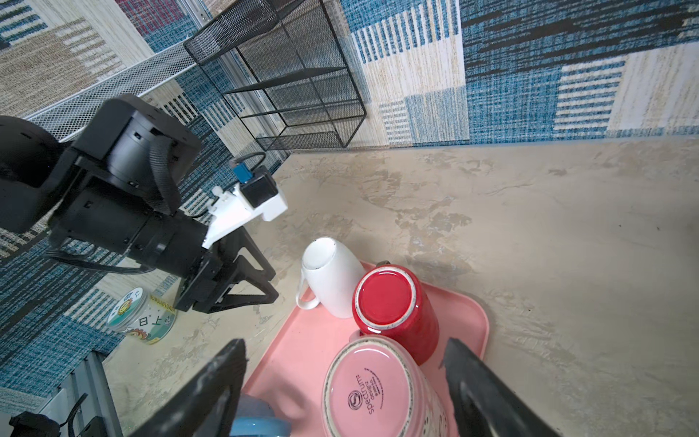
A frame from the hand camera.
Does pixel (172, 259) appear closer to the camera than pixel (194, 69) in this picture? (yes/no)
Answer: yes
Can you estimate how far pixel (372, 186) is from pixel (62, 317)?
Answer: ~0.741 meters
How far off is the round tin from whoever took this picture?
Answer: Depth: 0.483 meters.
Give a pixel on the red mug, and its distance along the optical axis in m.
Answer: (390, 299), 0.267 meters
